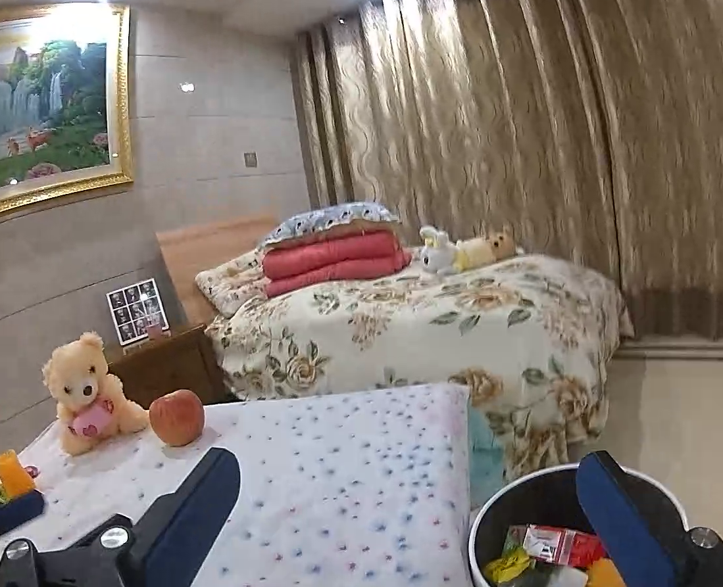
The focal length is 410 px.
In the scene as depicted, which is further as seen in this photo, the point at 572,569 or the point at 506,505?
the point at 506,505

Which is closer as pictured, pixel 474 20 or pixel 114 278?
pixel 114 278

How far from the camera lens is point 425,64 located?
80.33 inches

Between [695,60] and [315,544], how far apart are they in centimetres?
227.4

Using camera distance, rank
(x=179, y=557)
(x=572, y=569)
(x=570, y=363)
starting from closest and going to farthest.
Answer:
(x=179, y=557) → (x=572, y=569) → (x=570, y=363)

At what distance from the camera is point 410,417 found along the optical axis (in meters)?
0.508

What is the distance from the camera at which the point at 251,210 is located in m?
2.332

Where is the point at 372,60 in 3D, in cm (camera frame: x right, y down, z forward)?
(2.8, -145.8, 223.0)

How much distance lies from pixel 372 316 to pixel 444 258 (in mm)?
427

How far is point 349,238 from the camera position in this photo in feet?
5.343

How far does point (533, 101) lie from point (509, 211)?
61.7 centimetres

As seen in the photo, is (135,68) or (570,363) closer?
(570,363)

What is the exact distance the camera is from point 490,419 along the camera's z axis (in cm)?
94.5

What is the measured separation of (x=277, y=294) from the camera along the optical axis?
1664mm

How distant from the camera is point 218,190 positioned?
7.045 ft

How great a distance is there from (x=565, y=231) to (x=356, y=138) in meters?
1.364

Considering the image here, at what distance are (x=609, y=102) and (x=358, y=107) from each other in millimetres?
1473

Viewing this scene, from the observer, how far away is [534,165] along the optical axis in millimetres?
1855

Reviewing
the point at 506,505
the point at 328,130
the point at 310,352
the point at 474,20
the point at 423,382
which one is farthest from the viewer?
the point at 328,130

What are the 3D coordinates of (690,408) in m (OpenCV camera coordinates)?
(1.123, 0.371, 1.008)

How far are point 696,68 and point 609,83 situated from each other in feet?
1.596

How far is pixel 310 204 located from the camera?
8.955ft

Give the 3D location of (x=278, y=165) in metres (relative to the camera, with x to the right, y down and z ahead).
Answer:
(-0.548, -0.838, 2.516)
